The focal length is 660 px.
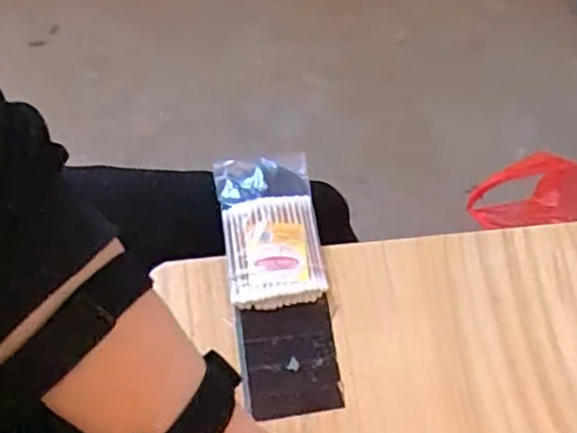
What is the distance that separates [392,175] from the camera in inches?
46.47

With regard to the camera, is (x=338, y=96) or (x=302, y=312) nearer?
(x=302, y=312)

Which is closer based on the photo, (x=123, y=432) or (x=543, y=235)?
(x=123, y=432)

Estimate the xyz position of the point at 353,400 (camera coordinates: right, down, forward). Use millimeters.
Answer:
(39, 112, 398)

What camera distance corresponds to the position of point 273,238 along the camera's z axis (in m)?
0.437

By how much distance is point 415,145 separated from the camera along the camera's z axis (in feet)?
3.955

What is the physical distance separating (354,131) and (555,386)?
0.886m

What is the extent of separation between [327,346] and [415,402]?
0.205 feet

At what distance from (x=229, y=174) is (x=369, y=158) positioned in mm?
775

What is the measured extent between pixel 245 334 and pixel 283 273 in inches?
1.82

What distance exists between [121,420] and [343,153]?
1008 mm

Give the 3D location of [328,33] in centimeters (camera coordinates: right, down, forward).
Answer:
(8.4, -38.5, 139.9)

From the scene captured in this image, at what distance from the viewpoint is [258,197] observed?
45.4 cm

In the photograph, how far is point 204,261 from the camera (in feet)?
1.454

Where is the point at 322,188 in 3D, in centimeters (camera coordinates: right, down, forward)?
(3.1, -2.5, 60.2)

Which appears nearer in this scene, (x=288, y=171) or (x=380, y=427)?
(x=380, y=427)

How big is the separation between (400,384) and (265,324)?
0.092 m

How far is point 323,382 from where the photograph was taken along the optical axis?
40.3cm

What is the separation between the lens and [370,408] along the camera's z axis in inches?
15.56

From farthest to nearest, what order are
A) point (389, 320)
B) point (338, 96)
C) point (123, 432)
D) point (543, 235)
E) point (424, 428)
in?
point (338, 96), point (543, 235), point (389, 320), point (424, 428), point (123, 432)

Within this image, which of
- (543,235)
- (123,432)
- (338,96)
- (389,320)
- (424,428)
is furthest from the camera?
(338,96)

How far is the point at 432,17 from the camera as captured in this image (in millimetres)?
1379

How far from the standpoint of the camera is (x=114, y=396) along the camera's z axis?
0.269 meters
